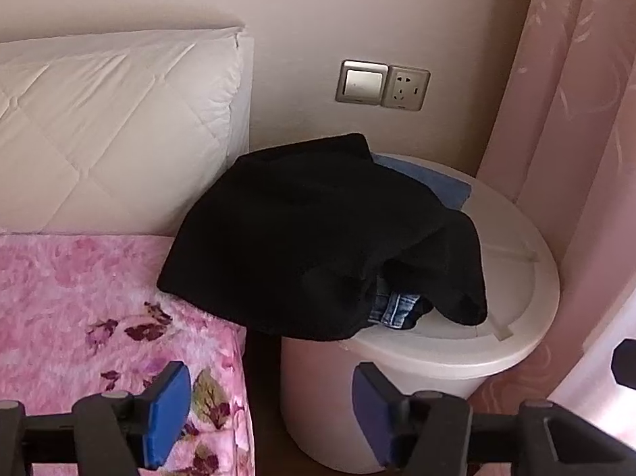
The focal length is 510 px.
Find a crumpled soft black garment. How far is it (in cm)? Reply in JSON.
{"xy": [316, 252], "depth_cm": 60.4}
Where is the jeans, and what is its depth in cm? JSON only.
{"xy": [394, 307], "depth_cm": 60.6}
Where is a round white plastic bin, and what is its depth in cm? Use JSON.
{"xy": [484, 332], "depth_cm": 66.6}
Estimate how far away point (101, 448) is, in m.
0.079
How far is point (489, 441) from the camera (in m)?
0.089
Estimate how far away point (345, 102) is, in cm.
91.5
